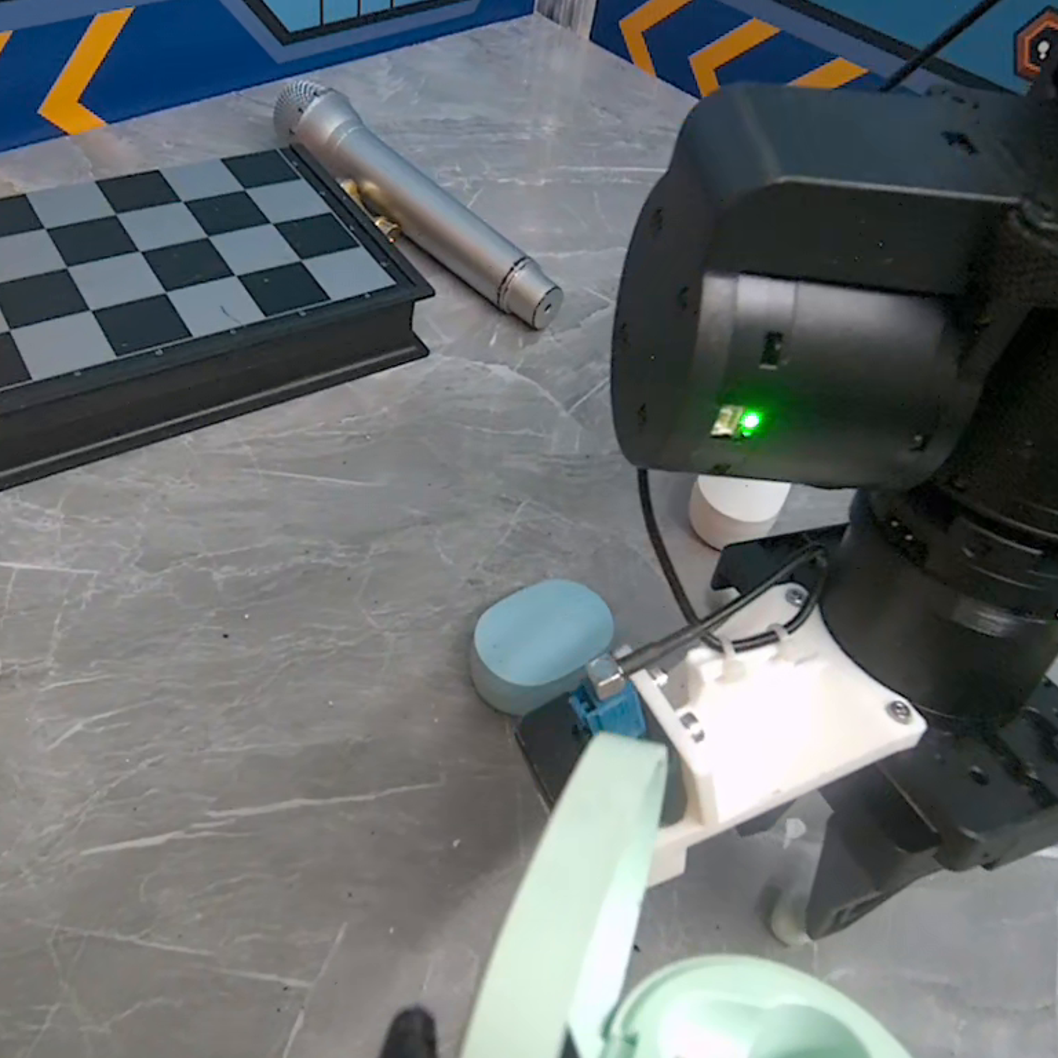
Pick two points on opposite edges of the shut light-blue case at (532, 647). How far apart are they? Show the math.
Real size: about 6.2 cm
Endpoints: (471, 678), (609, 609)
Size in pixels = sqrt((609 - 471)^2 + (678 - 609)^2) = 154 px
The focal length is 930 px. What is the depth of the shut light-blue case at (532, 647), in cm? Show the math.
Distance = focal length * real size / size in pixels = 930 * 6.2 / 154 = 37.4 cm
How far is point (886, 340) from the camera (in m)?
0.175
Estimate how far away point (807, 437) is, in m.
0.182
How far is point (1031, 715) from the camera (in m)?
0.245
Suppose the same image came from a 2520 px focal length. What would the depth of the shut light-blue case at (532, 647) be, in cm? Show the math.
Distance = focal length * real size / size in pixels = 2520 * 6.2 / 154 = 101.5 cm
